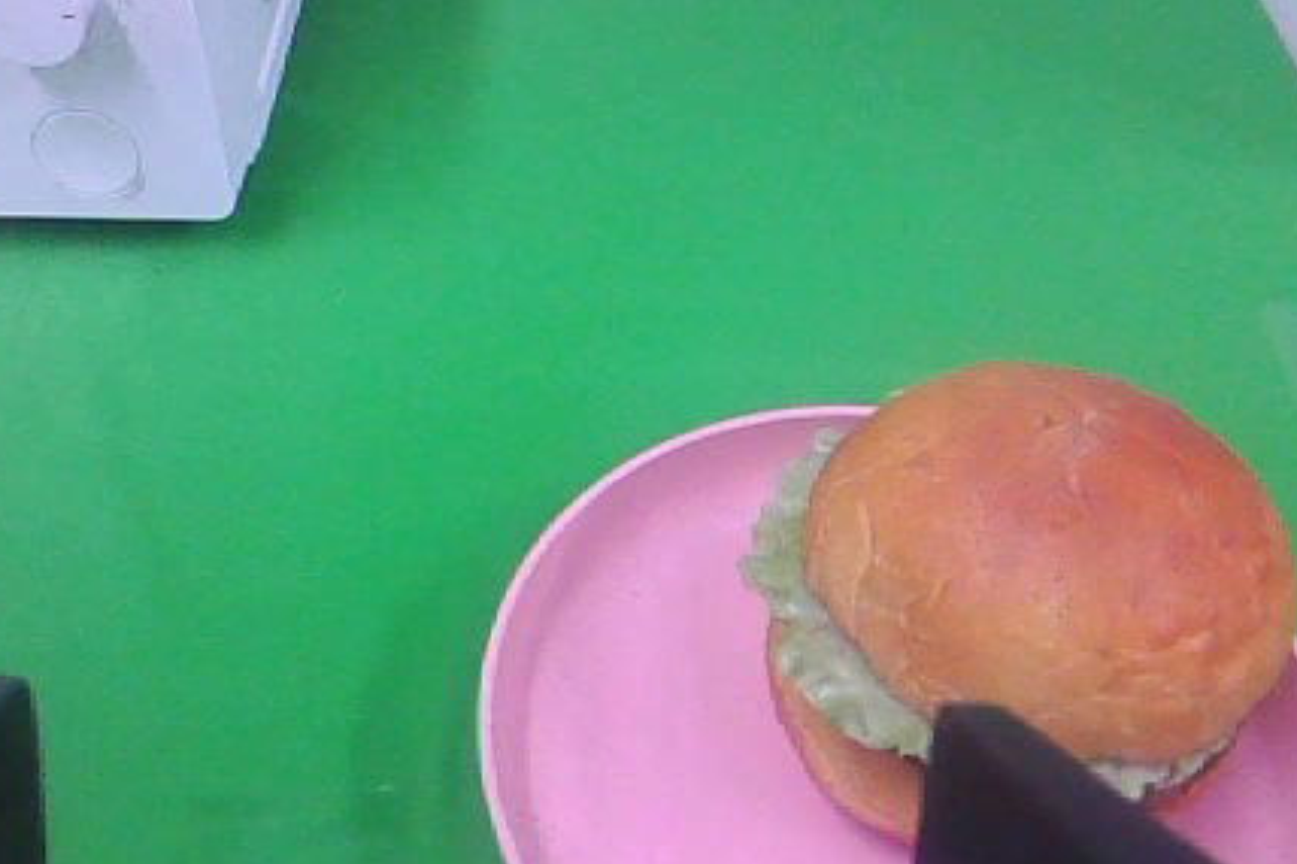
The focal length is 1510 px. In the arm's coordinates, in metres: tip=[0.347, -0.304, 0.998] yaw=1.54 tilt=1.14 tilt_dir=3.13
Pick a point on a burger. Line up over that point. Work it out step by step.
Burger: at (1028, 577)
Where the gripper would land: below the picture
Gap right in the picture ≈ 0.115 m
Gap up in the picture ≈ 0.139 m
Picture right, in the arm's axes = (cos(yaw), sin(yaw)) = (cos(1.54), sin(1.54)) = (0.031, 1.000)
Picture up, in the arm's axes = (-sin(yaw), cos(yaw)) = (-1.000, 0.031)
Move = gap right × picture right + gap up × picture up = 0.115 × (0.031, 1.000) + 0.139 × (-1.000, 0.031) = (-0.135, 0.119) m
Goal = tip + move = (0.347, -0.304) + (-0.135, 0.119) = (0.212, -0.185) m
Length of the move = √((-0.135)² + 0.119²) = 0.180 m
Lined up before moving (within 0.02 m)? 0.180 ≥ 0.02, so no
